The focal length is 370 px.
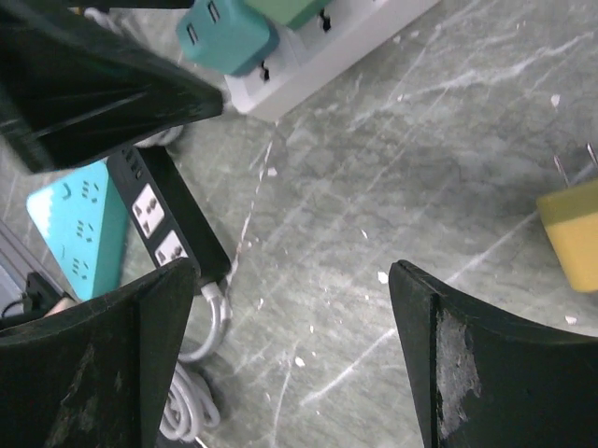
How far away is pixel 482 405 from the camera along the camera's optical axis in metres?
0.073

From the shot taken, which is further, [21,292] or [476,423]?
[21,292]

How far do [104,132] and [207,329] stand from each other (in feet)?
0.704

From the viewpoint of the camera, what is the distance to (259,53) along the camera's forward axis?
0.225 metres

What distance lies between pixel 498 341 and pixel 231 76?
8.96 inches

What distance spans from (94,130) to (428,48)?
179mm

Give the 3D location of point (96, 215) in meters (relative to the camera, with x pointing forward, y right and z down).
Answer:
(0.357, -0.205, -0.006)

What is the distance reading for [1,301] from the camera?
58.1 cm

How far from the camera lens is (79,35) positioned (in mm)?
126

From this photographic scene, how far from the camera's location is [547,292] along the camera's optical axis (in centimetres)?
18.3

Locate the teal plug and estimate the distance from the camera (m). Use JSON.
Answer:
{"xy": [225, 32], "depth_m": 0.195}

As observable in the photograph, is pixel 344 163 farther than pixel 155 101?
Yes

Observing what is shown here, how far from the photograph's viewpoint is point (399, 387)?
0.749 feet

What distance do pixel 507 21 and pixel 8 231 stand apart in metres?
0.687

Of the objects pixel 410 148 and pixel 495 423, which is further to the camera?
pixel 410 148

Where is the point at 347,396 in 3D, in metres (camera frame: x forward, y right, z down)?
(0.249, 0.028, 0.119)

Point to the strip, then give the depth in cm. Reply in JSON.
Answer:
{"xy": [327, 51], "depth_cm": 21.5}

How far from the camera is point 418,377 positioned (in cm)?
11.3

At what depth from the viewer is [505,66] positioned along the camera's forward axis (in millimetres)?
189
